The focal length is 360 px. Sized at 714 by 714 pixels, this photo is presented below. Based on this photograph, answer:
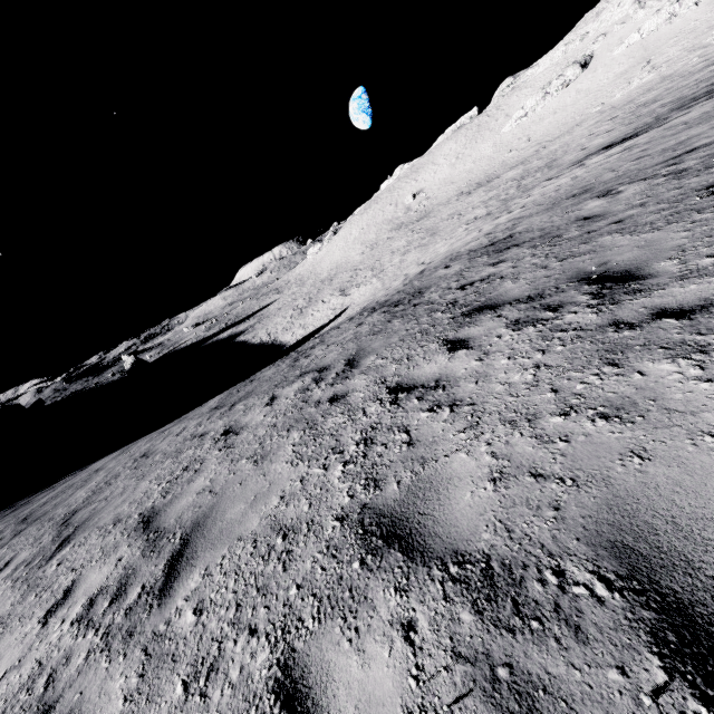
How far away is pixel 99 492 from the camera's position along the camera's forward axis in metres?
8.12

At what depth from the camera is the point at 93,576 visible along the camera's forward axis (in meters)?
4.36

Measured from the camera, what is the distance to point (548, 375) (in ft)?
10.7

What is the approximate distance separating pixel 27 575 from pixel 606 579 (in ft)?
25.9

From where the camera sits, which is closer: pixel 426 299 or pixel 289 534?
pixel 289 534

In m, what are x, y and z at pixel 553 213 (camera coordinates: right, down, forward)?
(5.47, -3.98, 9.91)

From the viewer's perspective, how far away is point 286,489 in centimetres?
388

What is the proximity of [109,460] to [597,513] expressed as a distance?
49.5 ft

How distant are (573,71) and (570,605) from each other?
6943 centimetres

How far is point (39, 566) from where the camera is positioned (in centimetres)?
571

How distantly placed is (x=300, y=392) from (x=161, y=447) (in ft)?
16.2

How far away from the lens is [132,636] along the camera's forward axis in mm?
3029

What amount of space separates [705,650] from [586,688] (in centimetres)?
45

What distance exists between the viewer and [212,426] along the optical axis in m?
8.23

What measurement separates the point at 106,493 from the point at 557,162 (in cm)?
3628

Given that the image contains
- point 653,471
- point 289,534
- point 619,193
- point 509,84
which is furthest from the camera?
point 509,84

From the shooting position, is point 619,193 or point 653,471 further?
point 619,193

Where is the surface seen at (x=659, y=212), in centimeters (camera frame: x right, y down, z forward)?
(474, -226, 559)

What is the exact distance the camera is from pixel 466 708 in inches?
59.9

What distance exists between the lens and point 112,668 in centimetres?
282

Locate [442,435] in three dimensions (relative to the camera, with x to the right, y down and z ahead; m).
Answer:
(0.78, 0.72, 3.28)

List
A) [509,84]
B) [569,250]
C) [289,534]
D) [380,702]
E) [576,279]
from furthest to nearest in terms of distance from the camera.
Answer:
[509,84]
[569,250]
[576,279]
[289,534]
[380,702]

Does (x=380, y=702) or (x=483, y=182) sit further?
(x=483, y=182)
